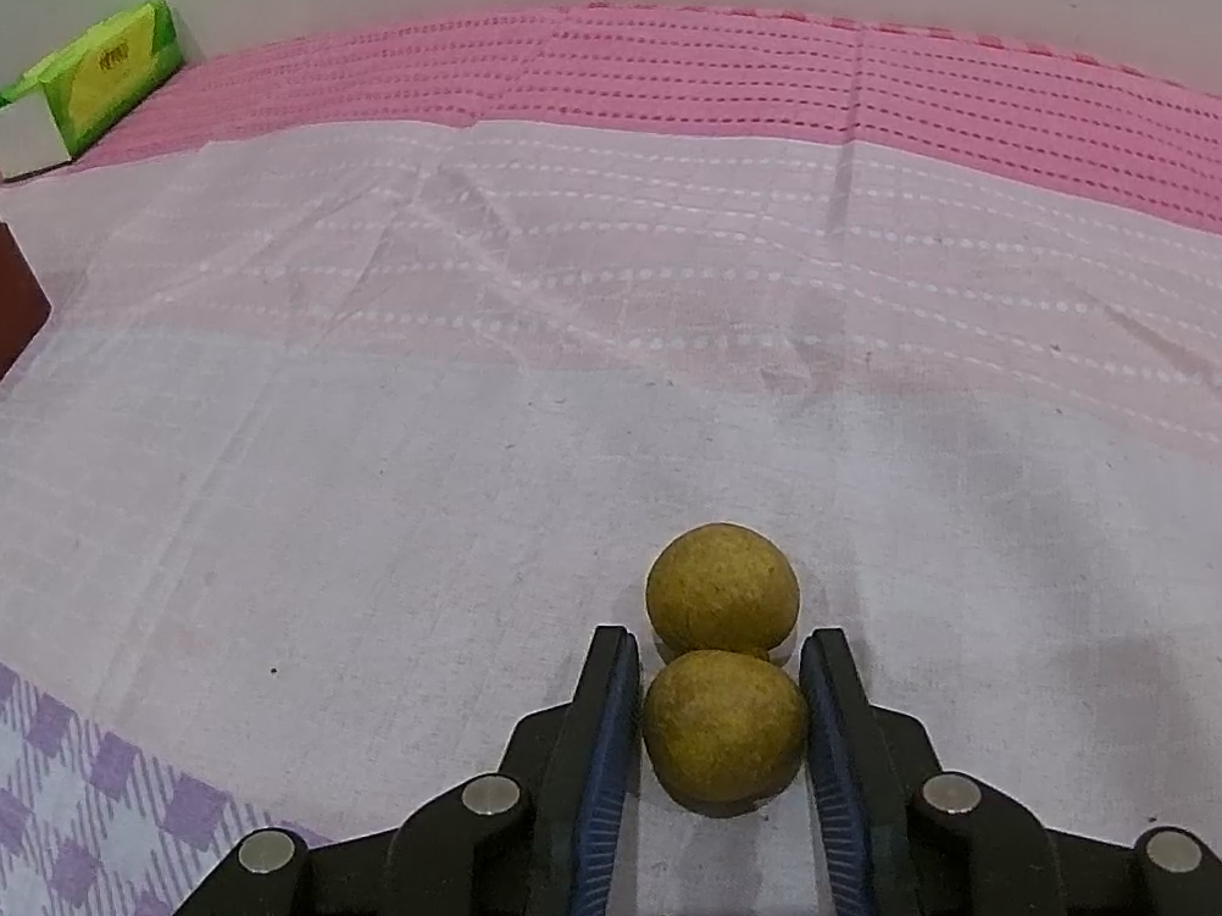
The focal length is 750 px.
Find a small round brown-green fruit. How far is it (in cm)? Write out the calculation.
Position in the image: (723, 589)
Endpoints: (647, 586), (798, 590)
Size in pixels = √((798 - 647)² + (590 - 586)²) = 151 px
Actual size ≈ 2.4 cm
Depth = focal length × actual size / size in pixels = 750 × 2.4 / 151 = 11.9 cm
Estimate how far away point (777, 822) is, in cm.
11.0
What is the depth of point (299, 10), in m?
0.356
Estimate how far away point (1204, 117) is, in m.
0.287
